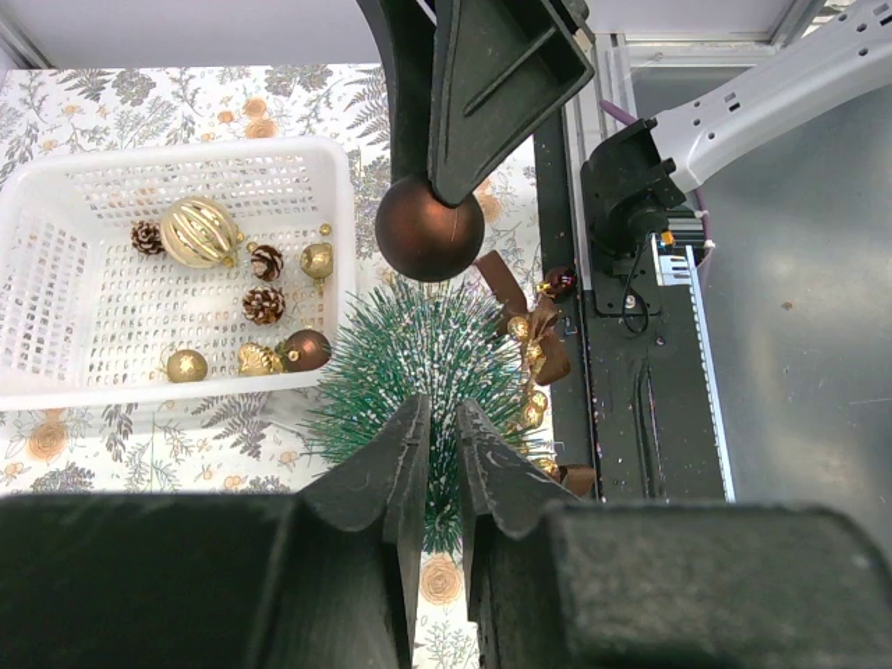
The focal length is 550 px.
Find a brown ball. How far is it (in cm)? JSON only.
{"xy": [428, 240], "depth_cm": 21.9}
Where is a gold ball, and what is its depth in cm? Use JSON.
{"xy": [187, 365], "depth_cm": 54.3}
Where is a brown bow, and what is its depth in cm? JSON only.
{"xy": [499, 279], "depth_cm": 39.2}
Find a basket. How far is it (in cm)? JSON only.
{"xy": [98, 312], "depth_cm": 60.3}
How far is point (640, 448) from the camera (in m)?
0.542
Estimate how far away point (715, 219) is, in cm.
63.1
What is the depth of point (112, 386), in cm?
57.3
